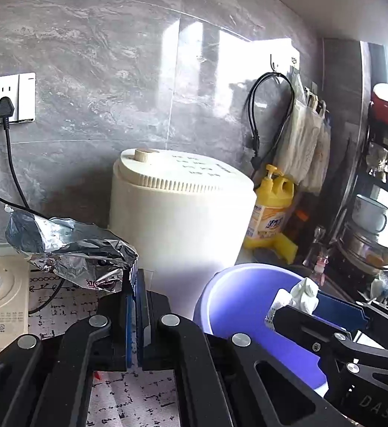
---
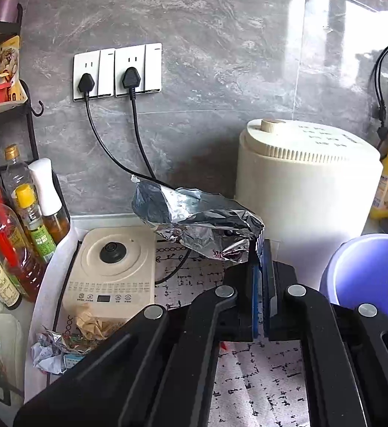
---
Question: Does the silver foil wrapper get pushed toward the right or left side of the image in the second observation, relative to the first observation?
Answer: Right

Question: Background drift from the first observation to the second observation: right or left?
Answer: Right

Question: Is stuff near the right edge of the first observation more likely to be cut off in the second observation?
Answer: Yes

